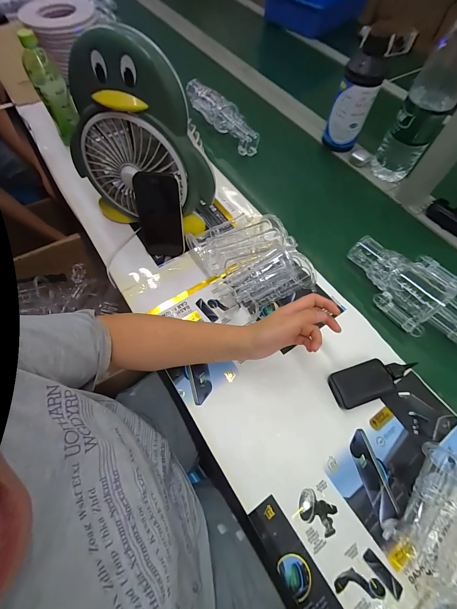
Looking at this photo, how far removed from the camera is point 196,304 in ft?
1.598

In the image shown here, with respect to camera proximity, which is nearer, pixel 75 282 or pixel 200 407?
pixel 200 407

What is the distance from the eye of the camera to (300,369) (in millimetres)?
444

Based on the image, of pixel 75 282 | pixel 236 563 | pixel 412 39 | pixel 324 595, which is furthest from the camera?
pixel 412 39

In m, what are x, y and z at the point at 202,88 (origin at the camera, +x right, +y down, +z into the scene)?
(-0.070, -0.585, 0.727)

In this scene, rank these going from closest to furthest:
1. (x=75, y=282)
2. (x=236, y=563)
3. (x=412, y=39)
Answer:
(x=236, y=563) < (x=75, y=282) < (x=412, y=39)

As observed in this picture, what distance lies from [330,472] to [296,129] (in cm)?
83.7

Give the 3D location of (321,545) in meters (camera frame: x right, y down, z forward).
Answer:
(0.117, 0.305, 0.339)

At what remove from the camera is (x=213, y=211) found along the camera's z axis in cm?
59.1

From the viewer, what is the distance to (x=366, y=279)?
0.526 meters

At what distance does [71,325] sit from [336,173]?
72.7 centimetres

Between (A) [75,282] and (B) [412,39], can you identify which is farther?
(B) [412,39]

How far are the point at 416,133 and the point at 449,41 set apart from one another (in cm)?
13.4

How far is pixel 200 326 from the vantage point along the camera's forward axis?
393mm

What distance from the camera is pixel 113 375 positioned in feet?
1.837

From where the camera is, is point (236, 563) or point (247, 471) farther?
point (236, 563)

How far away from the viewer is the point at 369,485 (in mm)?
371

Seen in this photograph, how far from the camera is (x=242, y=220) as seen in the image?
20.87 inches

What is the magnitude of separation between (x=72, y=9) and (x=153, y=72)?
0.799 m

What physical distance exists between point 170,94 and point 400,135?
502 mm

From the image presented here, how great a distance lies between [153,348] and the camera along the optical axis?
0.403 meters

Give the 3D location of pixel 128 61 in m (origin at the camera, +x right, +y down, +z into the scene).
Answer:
(-0.126, -0.307, 0.339)

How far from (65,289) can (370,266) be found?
771 mm
